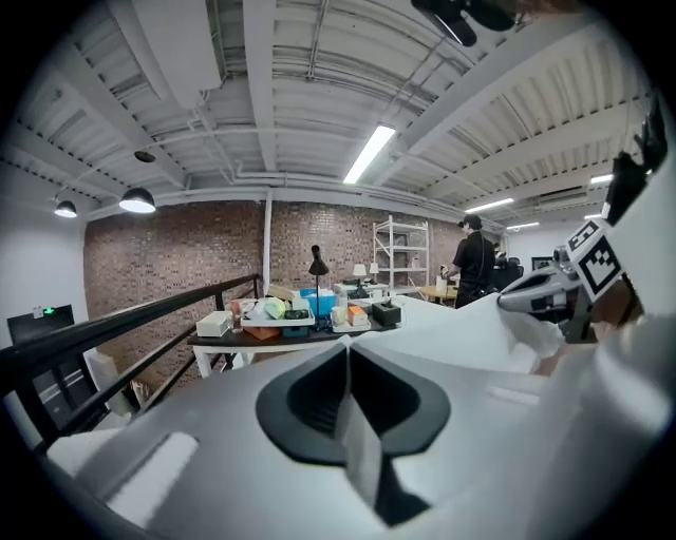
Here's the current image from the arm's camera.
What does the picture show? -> A wide-angle view of an industrial-style room with a cluttered table, a person in dark clothes, a white shelving rack and a robotic gripper on the right.
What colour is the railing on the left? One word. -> Black
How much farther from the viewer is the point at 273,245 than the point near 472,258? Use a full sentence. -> The difference in camera distance, the point at 273,245 minus the point near 472,258, is 4.9 feet.
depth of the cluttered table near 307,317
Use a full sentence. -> The estimated depth of the cluttered table near 307,317 from the camera is 2.7 feet.
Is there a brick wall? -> Yes, there is a brick wall at the back of the room.
